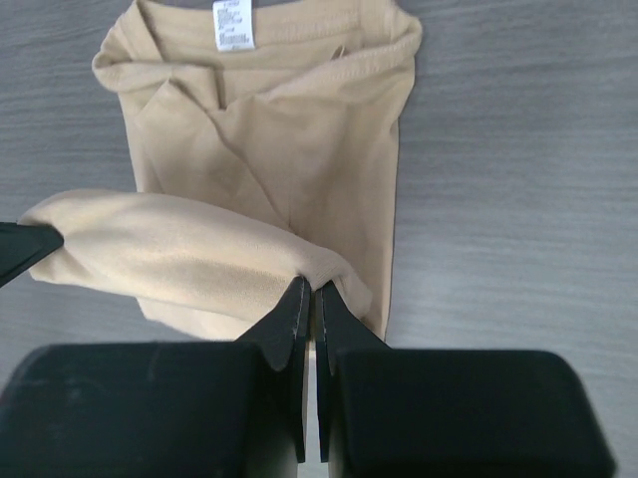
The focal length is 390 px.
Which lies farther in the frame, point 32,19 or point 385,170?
point 32,19

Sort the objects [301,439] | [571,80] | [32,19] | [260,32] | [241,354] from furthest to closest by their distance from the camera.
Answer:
[32,19], [260,32], [571,80], [301,439], [241,354]

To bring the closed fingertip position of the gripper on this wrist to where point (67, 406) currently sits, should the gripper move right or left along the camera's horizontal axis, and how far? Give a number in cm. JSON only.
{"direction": "left", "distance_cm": 1.8}

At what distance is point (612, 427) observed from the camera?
0.810 feet

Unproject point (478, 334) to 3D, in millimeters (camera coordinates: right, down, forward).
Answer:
(106, 64, 261)

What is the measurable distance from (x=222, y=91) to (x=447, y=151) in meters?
0.16

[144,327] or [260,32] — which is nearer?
[260,32]

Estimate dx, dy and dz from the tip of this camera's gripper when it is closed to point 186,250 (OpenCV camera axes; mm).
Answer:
(-63, -12, 43)

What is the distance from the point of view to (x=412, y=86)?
232 mm

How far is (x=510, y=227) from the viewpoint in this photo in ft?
0.78

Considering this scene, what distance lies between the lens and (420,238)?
25.8cm

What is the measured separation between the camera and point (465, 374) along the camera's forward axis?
1.31 inches

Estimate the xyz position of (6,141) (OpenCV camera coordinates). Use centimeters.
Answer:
(-30.2, -9.3, 37.1)

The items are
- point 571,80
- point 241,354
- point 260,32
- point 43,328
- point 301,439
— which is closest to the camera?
point 241,354

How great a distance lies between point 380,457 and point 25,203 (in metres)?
0.47

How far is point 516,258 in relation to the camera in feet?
0.79

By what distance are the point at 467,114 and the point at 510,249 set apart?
0.09m

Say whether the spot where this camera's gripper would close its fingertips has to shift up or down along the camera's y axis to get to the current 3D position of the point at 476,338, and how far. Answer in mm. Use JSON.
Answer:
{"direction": "down", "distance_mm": 49}

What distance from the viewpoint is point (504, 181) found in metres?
0.23

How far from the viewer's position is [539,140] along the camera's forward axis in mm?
220

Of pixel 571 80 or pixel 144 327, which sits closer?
pixel 571 80

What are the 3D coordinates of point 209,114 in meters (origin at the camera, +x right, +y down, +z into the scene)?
(-0.078, -0.087, 0.273)

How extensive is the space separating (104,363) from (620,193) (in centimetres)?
26.0

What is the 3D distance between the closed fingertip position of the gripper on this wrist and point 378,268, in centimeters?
12.4

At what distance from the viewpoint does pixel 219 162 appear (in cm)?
27.8

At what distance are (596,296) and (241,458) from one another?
26.1 centimetres

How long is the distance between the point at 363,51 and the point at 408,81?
0.105 ft
